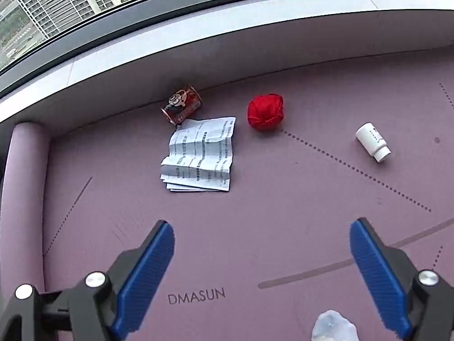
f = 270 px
Any idea how wide the crushed brown drink can is?
Options: 8 inches | 4 inches
4 inches

how far is it the creased white printed paper sheet near column 200, row 155 to the mauve foam exercise mat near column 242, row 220
Options: 7 inches | 4 inches
7 inches

Compute the depth of the crushed brown drink can in camera coordinates.
Options: 24 inches | 12 inches
24 inches

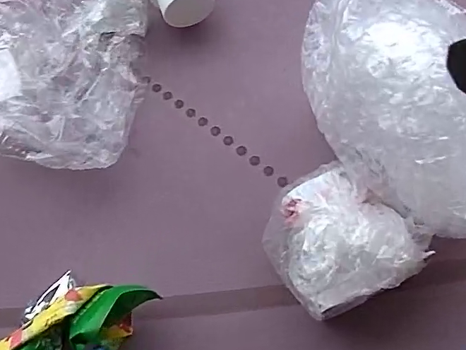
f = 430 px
how far is it the smaller plastic ball near column 342, row 242 to the green snack wrapper near column 60, row 341
Options: 3 inches | 6 inches
6 inches

Compute the depth of the green snack wrapper in camera coordinates.
Options: 14 inches | 7 inches | 25 inches
7 inches

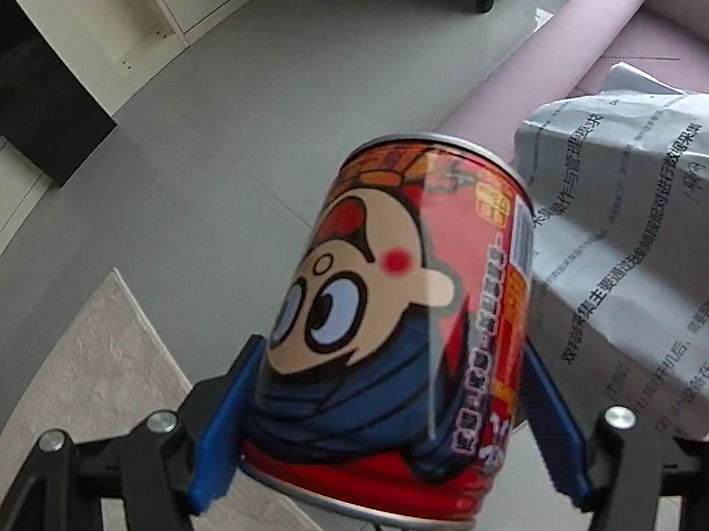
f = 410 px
how far is it the cream rug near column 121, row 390 to the paper near column 658, row 228
Options: 70 inches | 33 inches | 48 inches | 101 inches
33 inches

Compute the depth of the cream rug in camera coordinates.
Options: 13 inches | 24 inches
24 inches

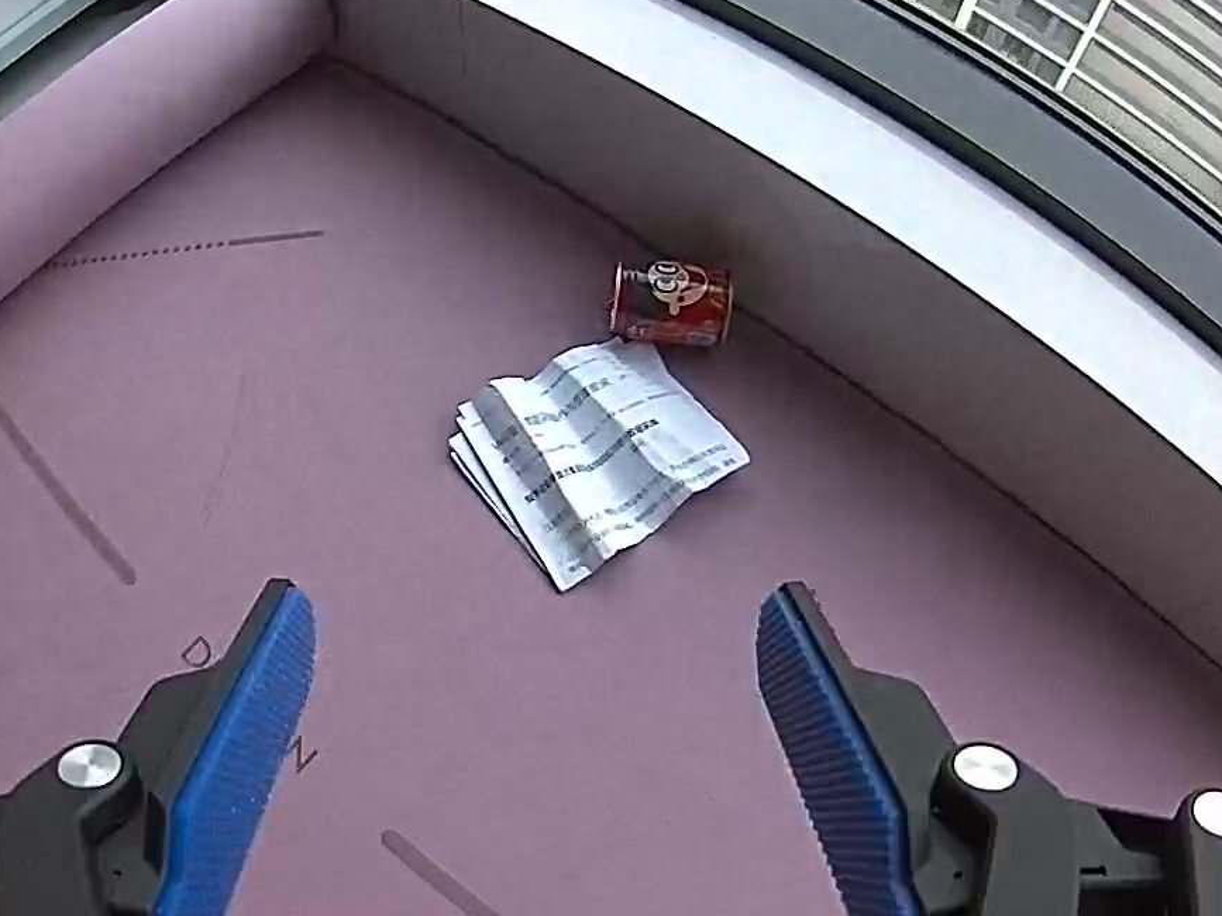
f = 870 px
how far is it the paper near column 601, row 451 to the can near column 673, row 306
Options: 40 inches | 5 inches | 10 inches | 20 inches
5 inches

Compute the depth of the can in camera coordinates.
Options: 42 inches | 26 inches
26 inches

